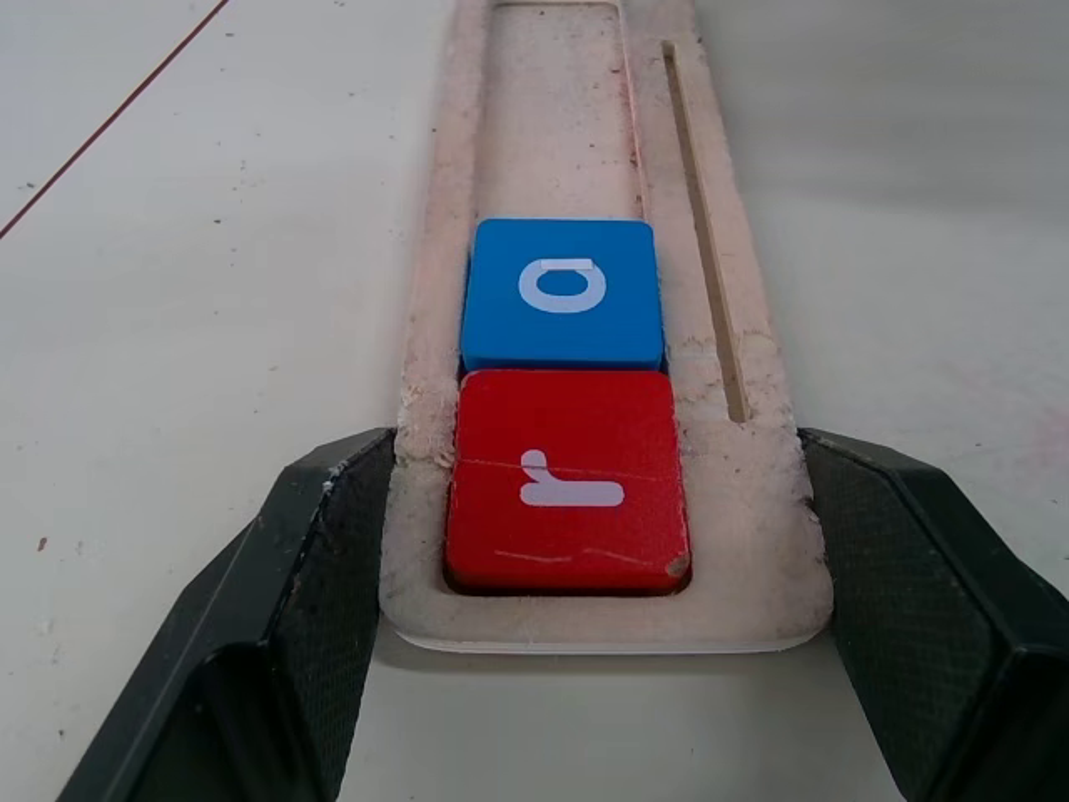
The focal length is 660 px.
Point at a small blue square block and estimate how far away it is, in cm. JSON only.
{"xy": [562, 291], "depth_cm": 10.8}
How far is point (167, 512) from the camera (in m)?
0.10
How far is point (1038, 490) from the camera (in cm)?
9.8
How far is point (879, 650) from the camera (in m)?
0.08
